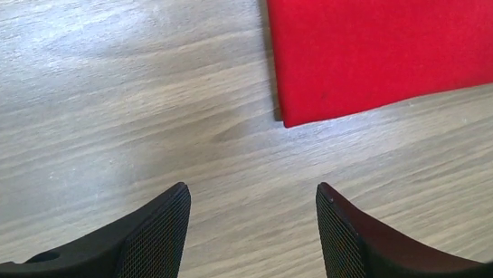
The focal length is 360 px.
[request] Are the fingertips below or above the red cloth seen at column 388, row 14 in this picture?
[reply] below
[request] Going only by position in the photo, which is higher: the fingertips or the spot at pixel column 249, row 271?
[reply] the fingertips
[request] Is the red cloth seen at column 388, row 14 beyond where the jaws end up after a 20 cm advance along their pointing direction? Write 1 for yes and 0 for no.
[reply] 0
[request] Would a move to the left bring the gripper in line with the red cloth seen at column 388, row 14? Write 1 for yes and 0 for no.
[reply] 0
